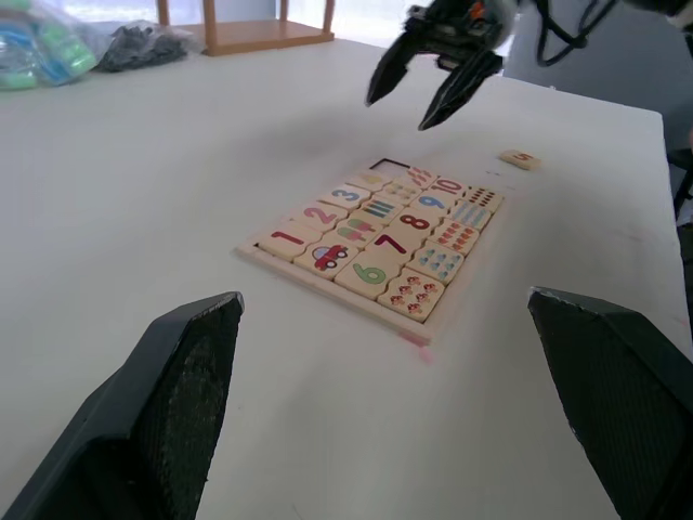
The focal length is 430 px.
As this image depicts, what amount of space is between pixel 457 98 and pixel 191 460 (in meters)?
0.33

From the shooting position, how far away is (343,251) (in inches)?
10.45

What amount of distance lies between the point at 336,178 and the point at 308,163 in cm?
3.5

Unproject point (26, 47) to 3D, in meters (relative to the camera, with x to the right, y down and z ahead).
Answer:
(-0.347, -0.227, 0.457)

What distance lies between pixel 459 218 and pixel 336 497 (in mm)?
221

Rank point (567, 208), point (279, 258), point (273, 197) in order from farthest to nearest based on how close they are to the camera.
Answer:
point (567, 208)
point (273, 197)
point (279, 258)

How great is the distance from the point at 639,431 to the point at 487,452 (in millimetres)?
116

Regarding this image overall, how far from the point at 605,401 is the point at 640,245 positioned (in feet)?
1.02

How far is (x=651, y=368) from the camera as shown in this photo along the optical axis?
6.3 cm

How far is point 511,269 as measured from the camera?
278 mm

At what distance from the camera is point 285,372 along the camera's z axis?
190mm

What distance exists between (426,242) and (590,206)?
0.18 m

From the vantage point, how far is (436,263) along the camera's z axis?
0.27 meters

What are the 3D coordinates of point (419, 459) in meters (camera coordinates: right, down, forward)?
(0.028, 0.078, 0.163)

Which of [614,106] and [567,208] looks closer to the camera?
[567,208]

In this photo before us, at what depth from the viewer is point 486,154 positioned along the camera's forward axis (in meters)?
0.45

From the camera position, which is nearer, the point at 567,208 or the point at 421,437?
the point at 421,437

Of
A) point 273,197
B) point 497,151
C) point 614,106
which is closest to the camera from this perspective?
point 273,197

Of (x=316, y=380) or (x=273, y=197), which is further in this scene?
(x=273, y=197)

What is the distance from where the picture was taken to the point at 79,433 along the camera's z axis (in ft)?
0.18

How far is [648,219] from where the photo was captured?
36.3 centimetres

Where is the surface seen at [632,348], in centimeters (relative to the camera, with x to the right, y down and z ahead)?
(4.6, 1.5, 6.8)

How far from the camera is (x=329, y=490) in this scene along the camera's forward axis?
0.15 meters
